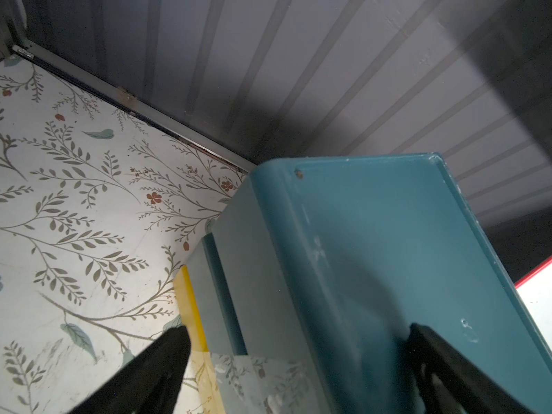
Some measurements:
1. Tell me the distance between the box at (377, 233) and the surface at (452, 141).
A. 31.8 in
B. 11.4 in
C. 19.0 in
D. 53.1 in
B
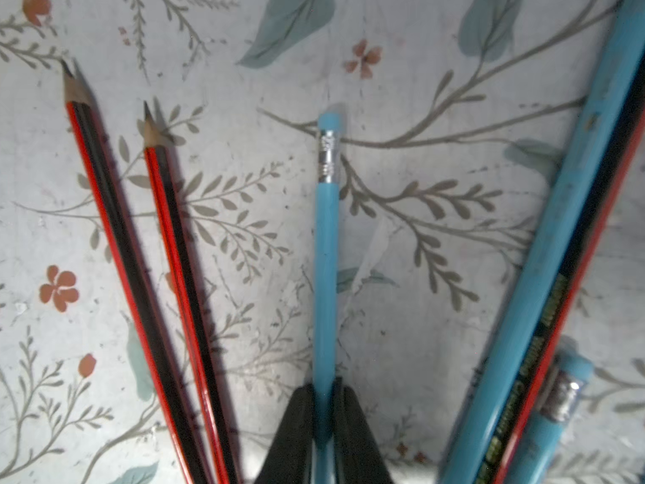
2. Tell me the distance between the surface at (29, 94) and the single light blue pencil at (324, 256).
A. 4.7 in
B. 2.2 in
A
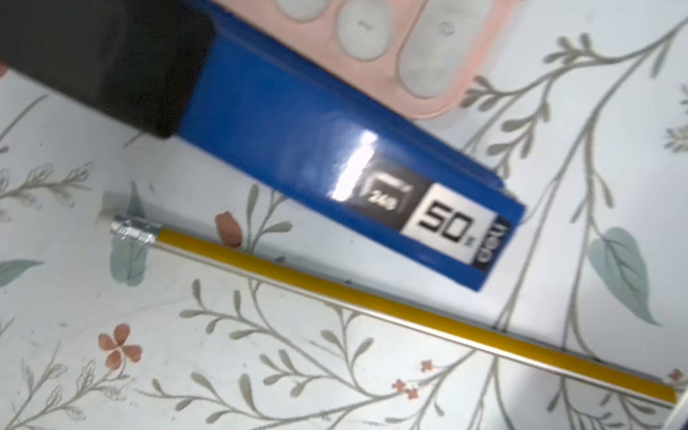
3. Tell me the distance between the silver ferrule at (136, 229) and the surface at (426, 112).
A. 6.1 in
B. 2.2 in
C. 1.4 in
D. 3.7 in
D
